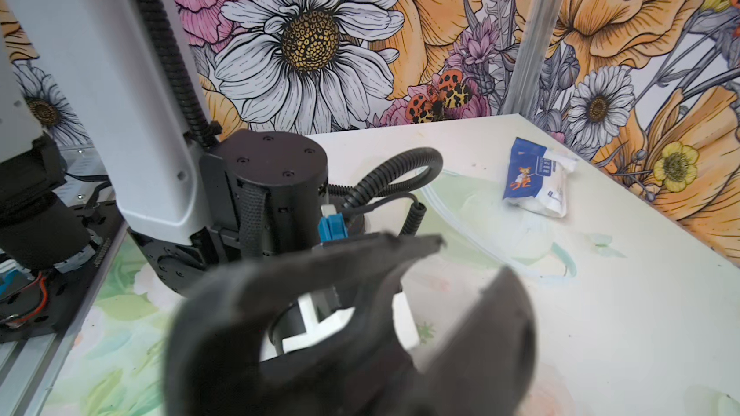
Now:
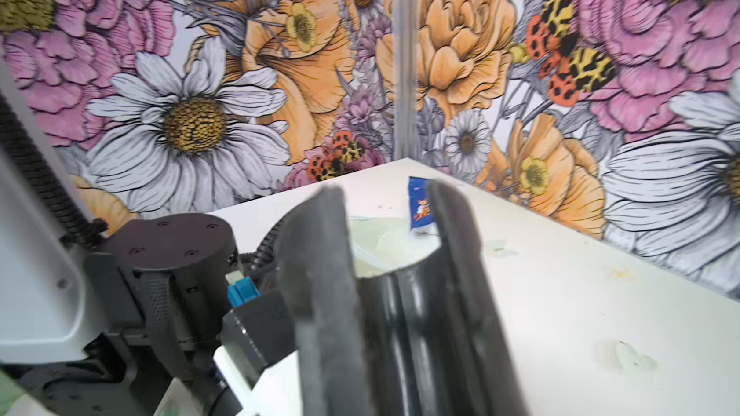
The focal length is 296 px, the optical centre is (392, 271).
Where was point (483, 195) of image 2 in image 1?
[598, 177]
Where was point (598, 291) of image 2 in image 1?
[717, 328]
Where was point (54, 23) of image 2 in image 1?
out of view
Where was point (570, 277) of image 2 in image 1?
[684, 301]
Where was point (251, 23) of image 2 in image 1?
out of view
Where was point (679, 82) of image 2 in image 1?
out of view
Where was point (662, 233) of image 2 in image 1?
out of view
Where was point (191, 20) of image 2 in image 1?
out of view
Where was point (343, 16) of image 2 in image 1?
out of view
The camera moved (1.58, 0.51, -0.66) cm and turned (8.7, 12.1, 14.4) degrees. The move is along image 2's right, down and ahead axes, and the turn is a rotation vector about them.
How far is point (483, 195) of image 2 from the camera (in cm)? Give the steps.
Same point in image 1: (598, 177)
Lens distortion: small
Corrected for the turn = (598, 177) rotated by (-8.7, -12.1, -14.4) degrees = (491, 197)
Disparity in x = 491 - 483 = 8 px, too small to triangulate
Depth by eye ~ 55.4 cm
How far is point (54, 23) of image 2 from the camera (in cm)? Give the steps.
Same point in image 1: out of view, so can't triangulate
Depth by eye ~ 38.0 cm
